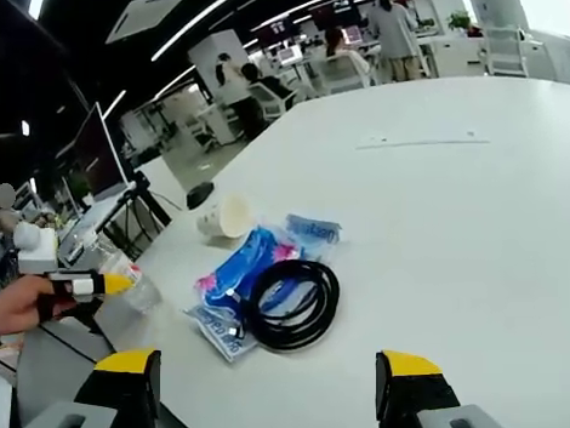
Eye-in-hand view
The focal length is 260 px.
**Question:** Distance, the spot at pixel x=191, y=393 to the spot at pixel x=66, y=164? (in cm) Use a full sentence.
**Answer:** The straight-line distance between the spot at pixel x=191, y=393 and the spot at pixel x=66, y=164 is 482.7 centimeters.

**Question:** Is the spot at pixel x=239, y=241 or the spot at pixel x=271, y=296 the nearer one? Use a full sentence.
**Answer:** Between the spot at pixel x=239, y=241 and the spot at pixel x=271, y=296, the one closer to the camera is the spot at pixel x=271, y=296.

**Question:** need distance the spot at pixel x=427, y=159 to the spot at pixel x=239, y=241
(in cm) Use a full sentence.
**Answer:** As the crow flies, the spot at pixel x=427, y=159 to the spot at pixel x=239, y=241 is 36.8 centimeters.

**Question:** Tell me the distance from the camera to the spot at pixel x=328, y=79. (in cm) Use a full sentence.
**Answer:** The spot at pixel x=328, y=79 appears at a camera distance of 247.3 centimeters.

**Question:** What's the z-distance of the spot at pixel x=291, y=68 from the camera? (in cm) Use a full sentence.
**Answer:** The picture puts the spot at pixel x=291, y=68 at a depth of 339.6 centimeters.

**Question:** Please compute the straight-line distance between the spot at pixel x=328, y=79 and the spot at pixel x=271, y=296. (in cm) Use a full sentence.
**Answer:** The spot at pixel x=271, y=296 lies at a distance from the spot at pixel x=328, y=79 of about 272.2 centimeters.

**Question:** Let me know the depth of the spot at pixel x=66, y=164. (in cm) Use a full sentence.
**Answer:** The distance from the camera to the spot at pixel x=66, y=164 comes out to 318.3 centimeters.

